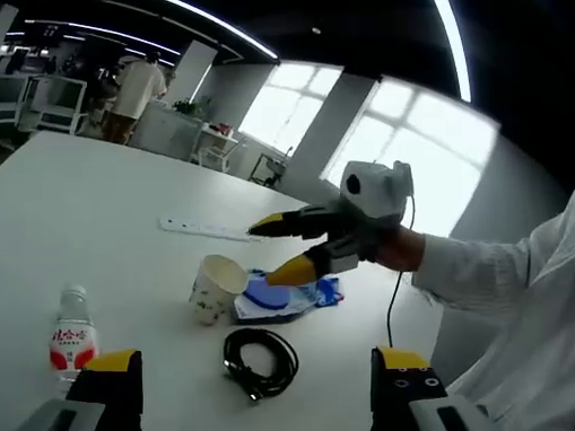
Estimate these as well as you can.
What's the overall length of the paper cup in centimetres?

9.7

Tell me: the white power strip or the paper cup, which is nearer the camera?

paper cup

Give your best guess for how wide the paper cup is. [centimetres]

5.3

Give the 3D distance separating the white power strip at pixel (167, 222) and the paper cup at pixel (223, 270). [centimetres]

23.4

